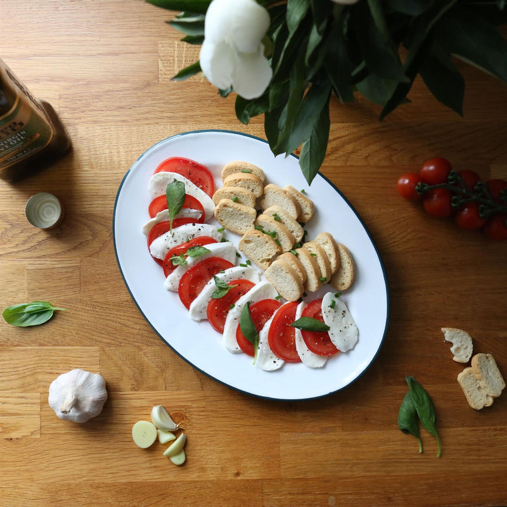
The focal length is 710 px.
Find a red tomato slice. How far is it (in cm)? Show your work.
Pixel: (284, 333)
Endpoints: (284, 304), (284, 360)
Size in the image = 360 - 304 = 56 px
True size: about 5.4 cm
Depth = focal length * true size / size in the image = 710 * 5.4 / 56 = 68.5 cm
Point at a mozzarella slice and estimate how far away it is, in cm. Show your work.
Pixel: (182, 237)
Endpoints: (149, 248), (216, 226)
Size in the image = sqrt((216 - 149)^2 + (248 - 226)^2) = 71 px
True size: about 6.7 cm
Depth = focal length * true size / size in the image = 710 * 6.7 / 71 = 67.0 cm
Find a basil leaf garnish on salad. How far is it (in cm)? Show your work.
Pixel: (249, 329)
Endpoints: (243, 306), (255, 363)
Size in the image = sqrt((255 - 243)^2 + (363 - 306)^2) = 58 px
True size: about 5.5 cm
Depth = focal length * true size / size in the image = 710 * 5.5 / 58 = 67.3 cm
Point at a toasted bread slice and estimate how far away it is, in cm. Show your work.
Pixel: (343, 270)
Endpoints: (341, 289), (346, 246)
Size in the image = sqrt((346 - 341)^2 + (289 - 246)^2) = 43 px
True size: about 4.1 cm
Depth = focal length * true size / size in the image = 710 * 4.1 / 43 = 67.7 cm
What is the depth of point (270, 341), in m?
0.676
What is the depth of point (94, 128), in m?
0.708
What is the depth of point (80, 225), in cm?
70.8
